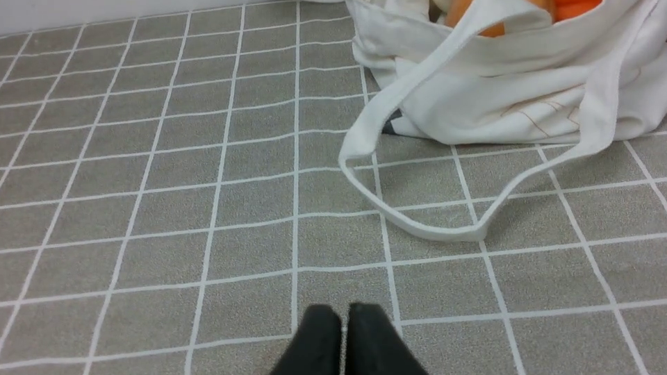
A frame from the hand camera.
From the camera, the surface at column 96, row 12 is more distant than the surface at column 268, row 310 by 10.3 inches.
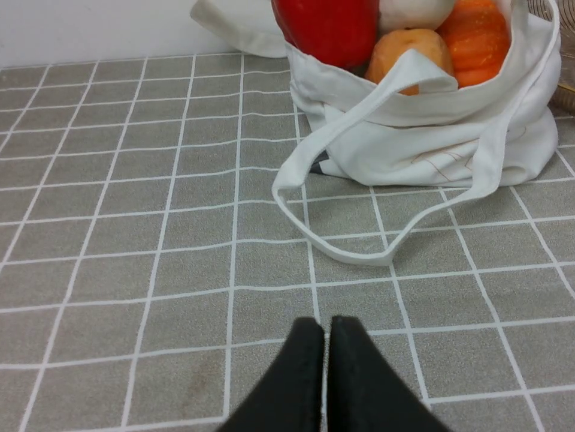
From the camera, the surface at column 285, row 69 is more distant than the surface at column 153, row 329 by 9.0 inches.
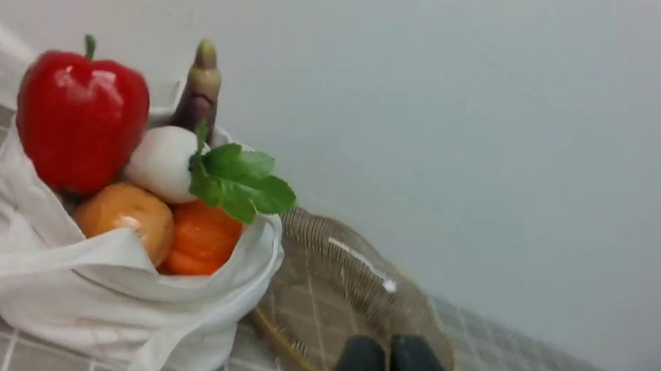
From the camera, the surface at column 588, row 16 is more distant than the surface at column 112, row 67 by 6.5 inches.
